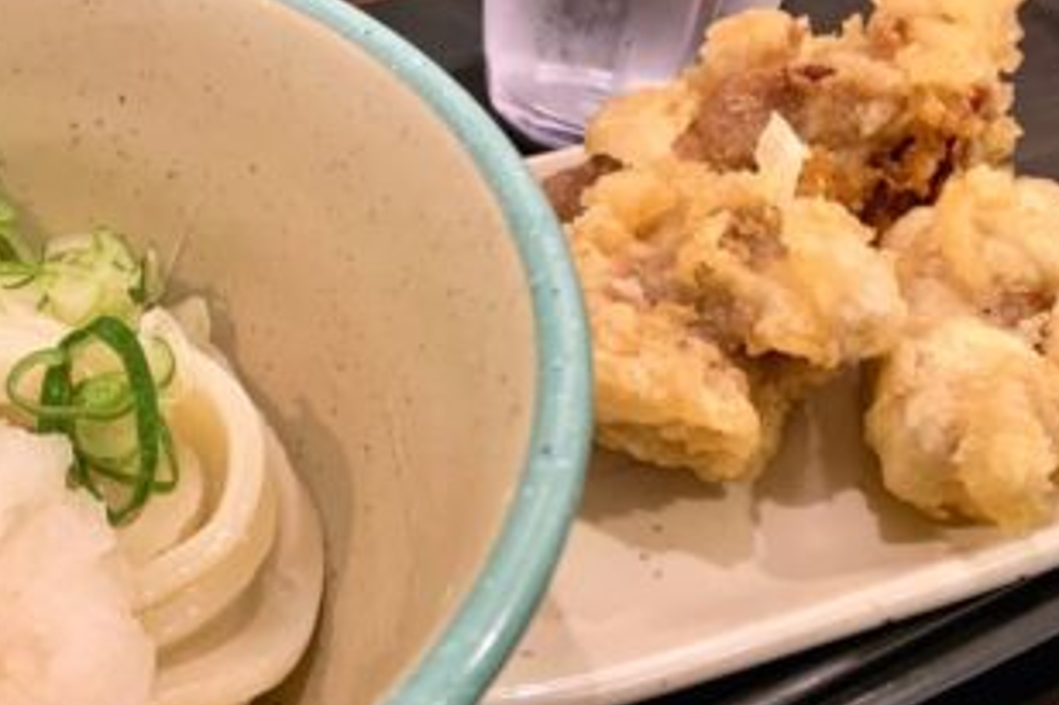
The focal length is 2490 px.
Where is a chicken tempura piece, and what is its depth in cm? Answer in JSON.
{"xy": [850, 87], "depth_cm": 41.4}
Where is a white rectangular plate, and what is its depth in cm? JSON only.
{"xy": [816, 548], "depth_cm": 37.9}
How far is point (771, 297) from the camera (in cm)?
37.9
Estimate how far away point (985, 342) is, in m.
0.380
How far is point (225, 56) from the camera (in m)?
0.353
